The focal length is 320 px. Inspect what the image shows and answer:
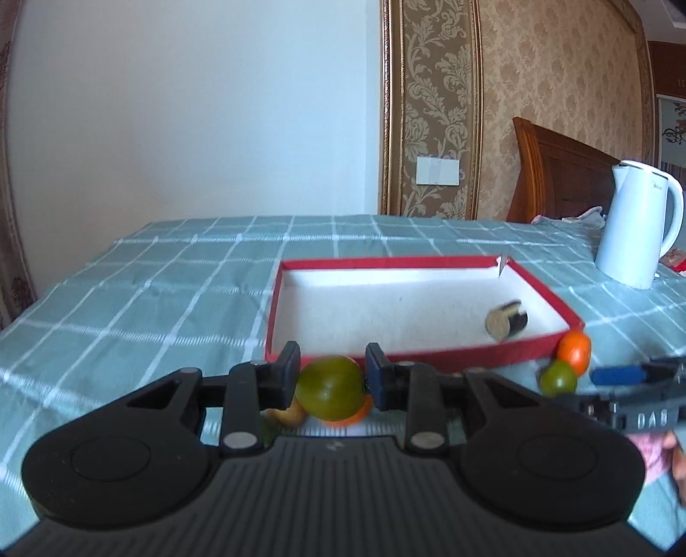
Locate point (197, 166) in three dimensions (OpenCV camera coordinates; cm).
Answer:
(-39.8, -30.2, 83.4)

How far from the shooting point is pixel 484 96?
0.979 meters

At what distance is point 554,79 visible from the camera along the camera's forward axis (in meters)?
1.045

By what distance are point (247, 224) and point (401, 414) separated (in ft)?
1.839

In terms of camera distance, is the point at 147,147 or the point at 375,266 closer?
the point at 375,266

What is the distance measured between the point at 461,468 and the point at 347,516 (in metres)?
0.024

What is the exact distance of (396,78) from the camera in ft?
2.665

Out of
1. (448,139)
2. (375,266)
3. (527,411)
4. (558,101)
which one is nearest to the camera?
(527,411)

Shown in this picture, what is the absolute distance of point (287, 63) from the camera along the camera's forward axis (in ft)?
2.603

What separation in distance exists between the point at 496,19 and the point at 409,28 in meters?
0.509

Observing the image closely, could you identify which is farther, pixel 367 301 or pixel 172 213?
pixel 172 213

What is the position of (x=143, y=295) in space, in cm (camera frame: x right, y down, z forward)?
(-25.2, 3.2, 36.8)

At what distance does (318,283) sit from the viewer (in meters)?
0.403

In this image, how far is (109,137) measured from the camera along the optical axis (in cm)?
71.2

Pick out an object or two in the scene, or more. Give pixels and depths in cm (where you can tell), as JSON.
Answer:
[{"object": "red tray", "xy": [275, 309]}, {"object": "white kettle", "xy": [635, 223]}, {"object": "small green fruit", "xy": [330, 392], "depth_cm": 18.4}]

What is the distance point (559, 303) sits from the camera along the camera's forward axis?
30.2 cm

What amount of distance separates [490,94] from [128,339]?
1.308 meters

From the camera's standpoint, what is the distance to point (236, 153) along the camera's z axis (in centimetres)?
85.6
